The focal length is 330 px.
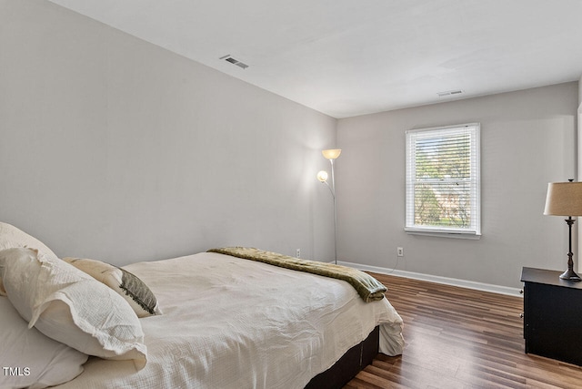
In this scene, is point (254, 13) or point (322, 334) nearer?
point (322, 334)

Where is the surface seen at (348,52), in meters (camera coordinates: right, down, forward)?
(0.51, -1.25, 2.90)

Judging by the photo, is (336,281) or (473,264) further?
(473,264)

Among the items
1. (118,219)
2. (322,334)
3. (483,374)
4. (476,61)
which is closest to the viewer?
(322,334)

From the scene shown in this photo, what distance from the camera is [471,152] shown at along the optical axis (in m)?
4.19

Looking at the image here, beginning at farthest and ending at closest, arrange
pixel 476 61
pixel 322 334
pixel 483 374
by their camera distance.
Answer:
pixel 476 61 > pixel 483 374 > pixel 322 334

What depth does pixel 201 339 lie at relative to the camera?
1.30 m

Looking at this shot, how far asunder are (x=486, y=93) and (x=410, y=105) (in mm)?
909

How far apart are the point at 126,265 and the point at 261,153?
193 centimetres

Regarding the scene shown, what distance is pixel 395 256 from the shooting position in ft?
15.6

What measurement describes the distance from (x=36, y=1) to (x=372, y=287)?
2.94 metres

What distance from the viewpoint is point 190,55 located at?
3.02 metres

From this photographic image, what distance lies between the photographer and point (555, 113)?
3.66 m

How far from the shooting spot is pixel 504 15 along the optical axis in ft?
7.59

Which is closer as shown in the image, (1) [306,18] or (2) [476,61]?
(1) [306,18]

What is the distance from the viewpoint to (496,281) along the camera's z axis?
401 cm

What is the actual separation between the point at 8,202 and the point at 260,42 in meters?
2.11

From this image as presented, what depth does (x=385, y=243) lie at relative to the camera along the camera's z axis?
4844 millimetres

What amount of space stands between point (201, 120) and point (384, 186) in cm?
284

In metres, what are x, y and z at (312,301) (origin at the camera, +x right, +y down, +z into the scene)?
(0.12, 0.61, 1.88)

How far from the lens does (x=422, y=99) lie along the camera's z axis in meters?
4.29

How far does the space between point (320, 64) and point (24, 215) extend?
2650 mm

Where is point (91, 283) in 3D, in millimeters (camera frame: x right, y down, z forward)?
(-672, 300, 1107)
